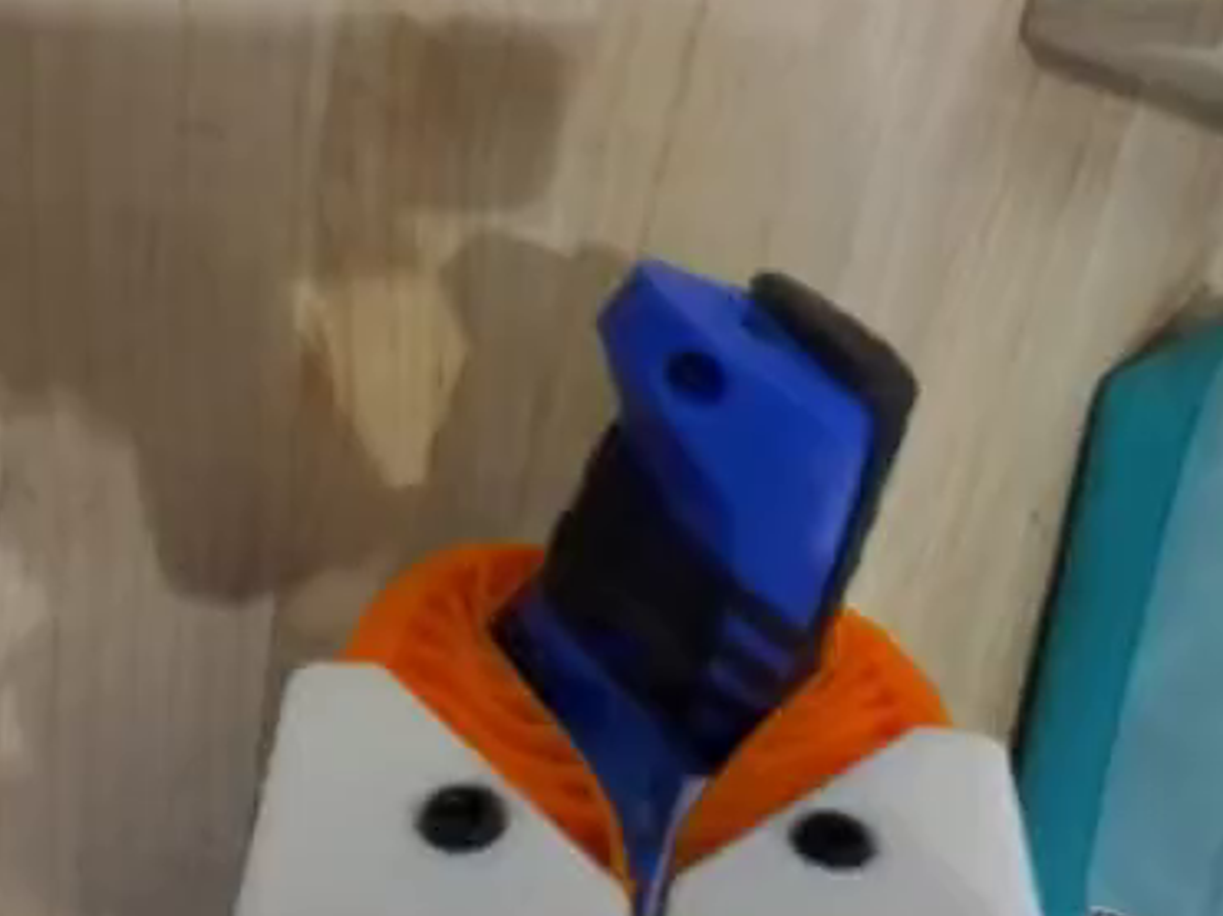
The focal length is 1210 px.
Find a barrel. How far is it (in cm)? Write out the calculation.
Pixel: (697, 492)
Edges: (548, 546), (823, 647)
Apparent size = sqrt((823 - 548)**2 + (647 - 546)**2) = 293 px
Real size ~ 4.1 cm
Distance from the camera = focal length * real size / apparent size = 1210 * 4.1 / 293 = 16.9 cm
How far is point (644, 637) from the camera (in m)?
0.17
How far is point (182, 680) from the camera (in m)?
0.22
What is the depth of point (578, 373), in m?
0.23
